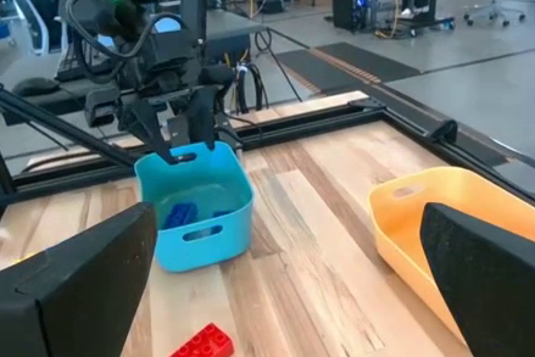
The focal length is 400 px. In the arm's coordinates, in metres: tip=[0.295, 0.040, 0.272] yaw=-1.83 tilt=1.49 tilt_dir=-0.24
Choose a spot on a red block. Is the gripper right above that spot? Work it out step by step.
Red block: at (206, 350)
Going straight down, the gripper lands: below the picture
Error right in the picture ≈ -0.096 m
Error up in the picture ≈ 0.167 m
Picture right, in the arm's axes = (cos(yaw), sin(yaw)) = (cos(-1.83), sin(-1.83)) = (-0.256, -0.967)
Picture up, in the arm's axes = (-sin(yaw), cos(yaw)) = (0.967, -0.256)
Move = error right × picture right + error up × picture up = -0.096 × (-0.256, -0.967) + 0.167 × (0.967, -0.256) = (0.186, 0.050) m
Target = tip + move = (0.295, 0.040) + (0.186, 0.050) = (0.481, 0.090) m
Length of the move = √(0.186² + 0.050²) = 0.193 m
Lined up (within 0.02 m)? 0.193 ≥ 0.02, so no
